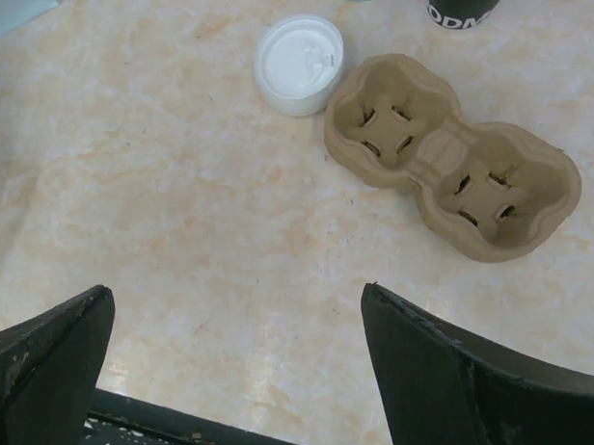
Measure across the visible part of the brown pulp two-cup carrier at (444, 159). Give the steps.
Real size ≈ 21.5 cm
Edge pixels: (334, 92), (556, 228)
Apparent size = sqrt((556 - 334)^2 + (228 - 92)^2) = 260 px
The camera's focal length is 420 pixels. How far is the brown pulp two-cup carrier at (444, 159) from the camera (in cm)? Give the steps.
Distance from the camera = focal length * real size / apparent size = 420 * 21.5 / 260 = 34.7 cm
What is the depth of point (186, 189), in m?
0.491
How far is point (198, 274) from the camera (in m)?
0.473
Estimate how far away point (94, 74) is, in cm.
54.1
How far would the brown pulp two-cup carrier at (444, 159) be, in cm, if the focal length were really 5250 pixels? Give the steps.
Distance from the camera = focal length * real size / apparent size = 5250 * 21.5 / 260 = 434.1 cm
